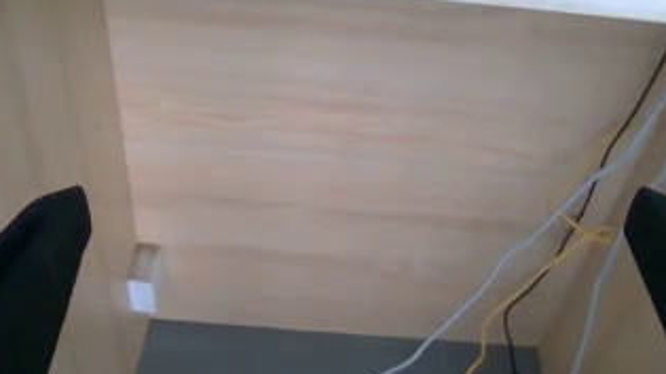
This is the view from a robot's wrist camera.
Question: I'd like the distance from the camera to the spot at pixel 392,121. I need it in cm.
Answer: 97.7 cm

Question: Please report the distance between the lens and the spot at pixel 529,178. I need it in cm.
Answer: 104.5 cm

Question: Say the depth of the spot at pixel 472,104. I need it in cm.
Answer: 95.8 cm

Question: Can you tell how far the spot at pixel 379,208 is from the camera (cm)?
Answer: 108.8 cm

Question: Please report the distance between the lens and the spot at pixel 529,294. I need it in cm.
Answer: 120.5 cm

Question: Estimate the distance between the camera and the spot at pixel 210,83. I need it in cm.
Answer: 93.3 cm

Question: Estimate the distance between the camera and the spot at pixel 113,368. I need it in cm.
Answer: 103.7 cm

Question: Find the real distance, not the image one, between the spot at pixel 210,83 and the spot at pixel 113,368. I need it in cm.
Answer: 45.6 cm

